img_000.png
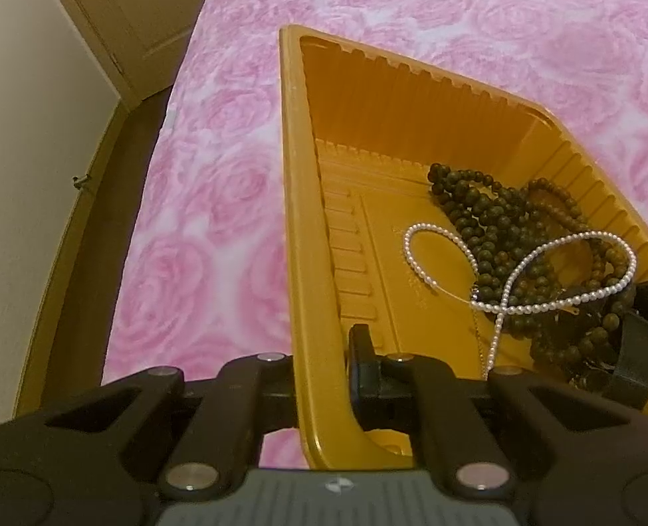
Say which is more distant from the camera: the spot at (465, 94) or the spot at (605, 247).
The spot at (465, 94)

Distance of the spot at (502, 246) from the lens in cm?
25cm

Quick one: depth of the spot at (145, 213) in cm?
46cm

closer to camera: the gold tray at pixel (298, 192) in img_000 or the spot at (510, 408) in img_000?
The spot at (510, 408) in img_000

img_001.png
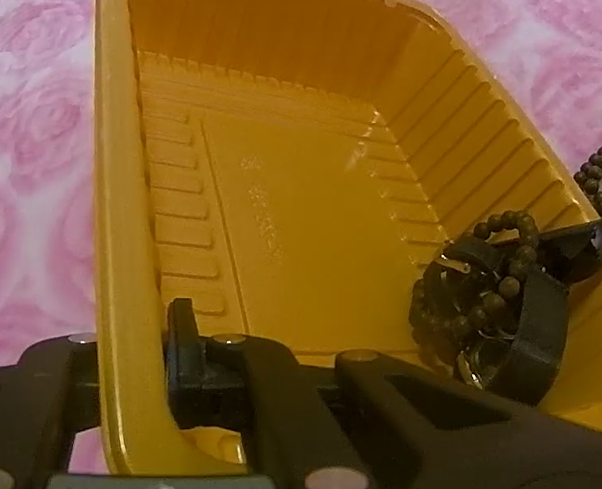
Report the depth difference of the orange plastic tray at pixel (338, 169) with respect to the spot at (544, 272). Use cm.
7cm

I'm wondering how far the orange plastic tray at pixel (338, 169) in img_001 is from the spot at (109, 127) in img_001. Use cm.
15cm

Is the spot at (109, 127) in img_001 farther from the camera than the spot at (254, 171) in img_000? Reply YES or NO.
NO

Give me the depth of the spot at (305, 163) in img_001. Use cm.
28cm

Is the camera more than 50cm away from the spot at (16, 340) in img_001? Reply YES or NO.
NO

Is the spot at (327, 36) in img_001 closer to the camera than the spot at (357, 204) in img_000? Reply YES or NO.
NO

